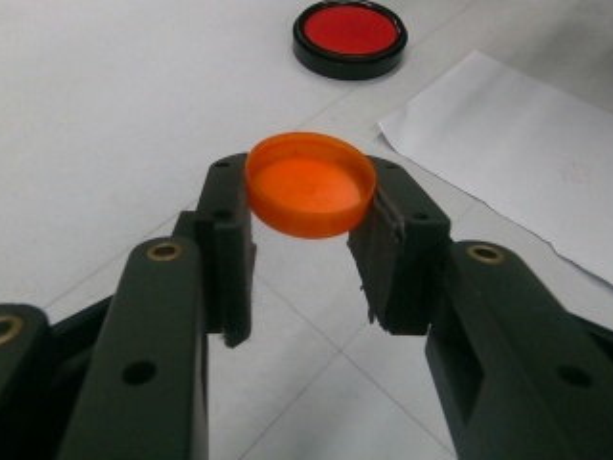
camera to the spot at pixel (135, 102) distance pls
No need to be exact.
Around 23 centimeters.
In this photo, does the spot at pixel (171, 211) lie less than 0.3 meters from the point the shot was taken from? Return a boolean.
True
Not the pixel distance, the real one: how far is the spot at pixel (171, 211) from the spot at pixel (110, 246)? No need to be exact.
About 3 centimeters.
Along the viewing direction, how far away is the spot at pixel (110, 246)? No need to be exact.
17 centimeters or so.
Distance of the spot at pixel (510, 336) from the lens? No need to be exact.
I'd say 6 centimeters.
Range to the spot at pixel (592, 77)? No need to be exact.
26 centimeters from the camera.
